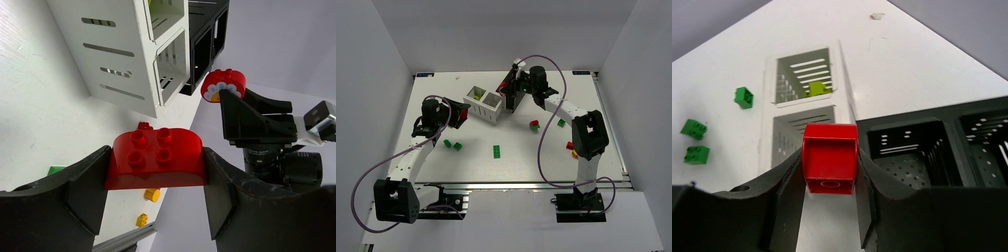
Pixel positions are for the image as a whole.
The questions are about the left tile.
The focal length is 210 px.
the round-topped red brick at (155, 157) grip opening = 0.035 metres
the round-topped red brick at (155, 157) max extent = 0.055 metres
